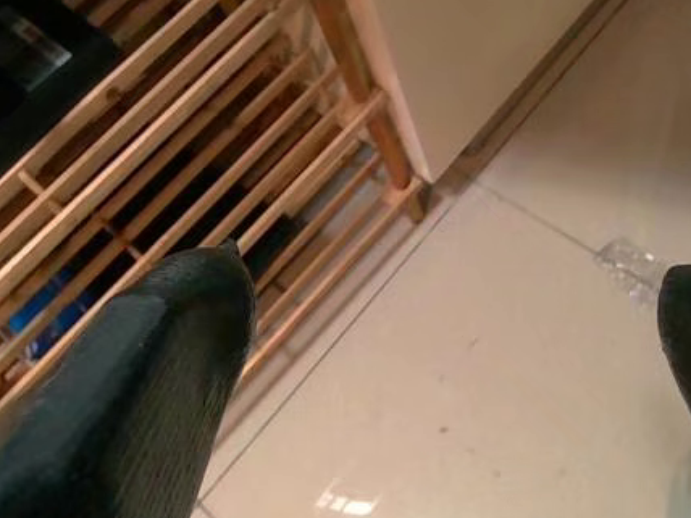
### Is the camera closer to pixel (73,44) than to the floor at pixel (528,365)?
Yes

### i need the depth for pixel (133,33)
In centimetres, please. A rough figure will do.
57

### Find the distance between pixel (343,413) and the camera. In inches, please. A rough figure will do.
33

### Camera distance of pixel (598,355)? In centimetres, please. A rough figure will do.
77

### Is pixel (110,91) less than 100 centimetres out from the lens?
Yes

